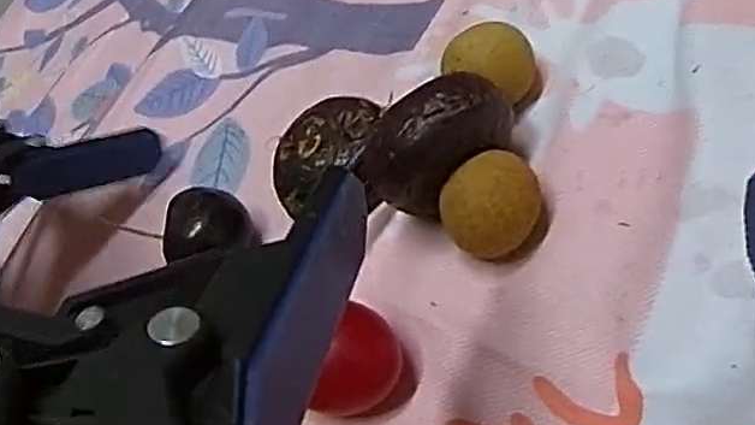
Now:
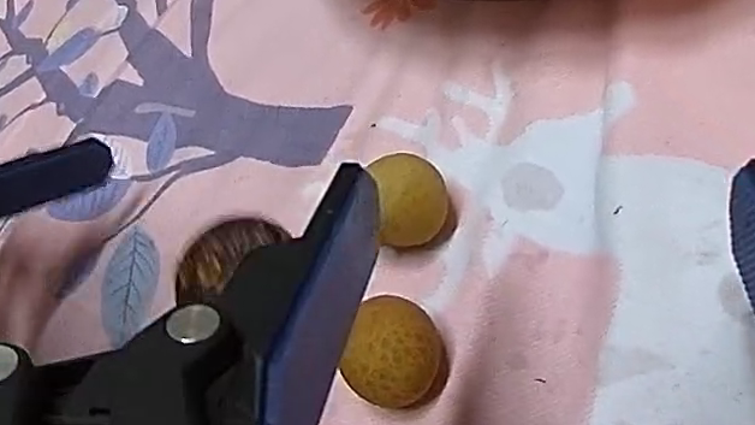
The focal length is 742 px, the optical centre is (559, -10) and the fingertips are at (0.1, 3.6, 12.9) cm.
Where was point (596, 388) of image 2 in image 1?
[677, 224]
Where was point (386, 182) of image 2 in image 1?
[479, 41]
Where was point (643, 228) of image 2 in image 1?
[720, 83]
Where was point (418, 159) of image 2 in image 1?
[511, 27]
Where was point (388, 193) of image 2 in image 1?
[482, 49]
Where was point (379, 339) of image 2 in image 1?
[480, 185]
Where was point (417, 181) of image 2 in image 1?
[508, 40]
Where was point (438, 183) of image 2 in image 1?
[527, 50]
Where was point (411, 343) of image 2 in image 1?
[509, 188]
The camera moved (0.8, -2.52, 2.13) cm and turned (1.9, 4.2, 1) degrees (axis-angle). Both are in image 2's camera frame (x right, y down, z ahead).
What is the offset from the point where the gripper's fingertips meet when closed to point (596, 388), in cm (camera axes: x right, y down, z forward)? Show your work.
Match in image 1: (677, 224)
Lens distortion: too large to triangulate
Estimated depth ≈ 14.0 cm
Right of the camera ≈ 0.8 cm
Down from the camera ≈ 8.4 cm
Offset = (right, down, depth) - fingertips = (0.8, 8.4, 14.0) - (0.1, 3.6, 12.9) = (0.7, 4.8, 1.1) cm
Between the fingers? no
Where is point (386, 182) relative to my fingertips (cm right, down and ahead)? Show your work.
Match in image 1: (479, 41)
Lens distortion: small
Corrected for the turn = (479, 41) rotated by (-1.9, -4.2, -1) degrees = (424, 68)
Disparity in y = 68 - 182 = -114 px
Pixels from centre = 68 - (-10) = 78 px
Depth = (focal length * move down - pixels from centre * move ahead) / disparity = (742 * (-2.52) - 78 * 2.13) / (-114) = (-1869.84 - 166.14) / (-114) = -2035.98 / (-114) = 17.9 cm
Right of the camera ≈ -4.4 cm
Down from the camera ≈ 4.8 cm
Offset = (right, down, depth) - fingertips = (-4.4, 4.8, 17.9) - (0.1, 3.6, 12.9) = (-4.5, 1.2, 5.0) cm
Between the fingers? no
